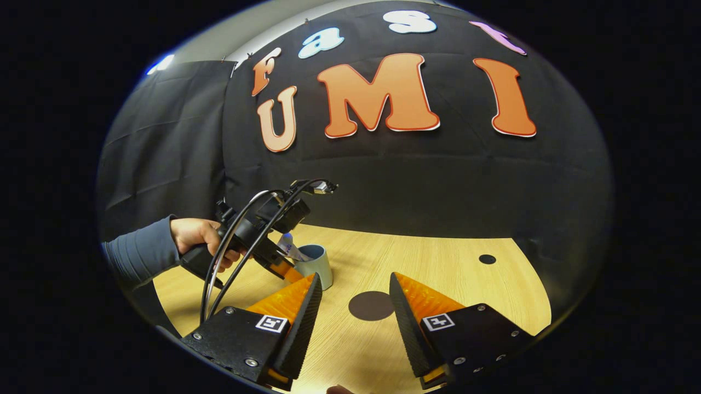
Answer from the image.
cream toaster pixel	cream toaster not found
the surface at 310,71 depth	46.2 centimeters
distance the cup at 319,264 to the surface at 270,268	9.6 centimeters
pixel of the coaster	371,305
